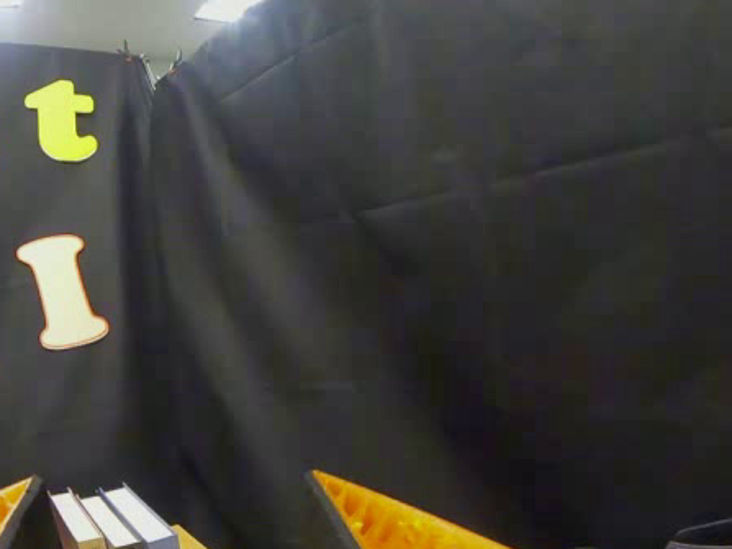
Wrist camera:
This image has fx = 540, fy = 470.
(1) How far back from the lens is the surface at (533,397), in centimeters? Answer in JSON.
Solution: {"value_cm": 66.9}
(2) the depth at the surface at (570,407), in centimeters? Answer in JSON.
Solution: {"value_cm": 63.1}
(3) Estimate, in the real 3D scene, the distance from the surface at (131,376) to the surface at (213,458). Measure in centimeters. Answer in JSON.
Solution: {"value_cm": 30.3}
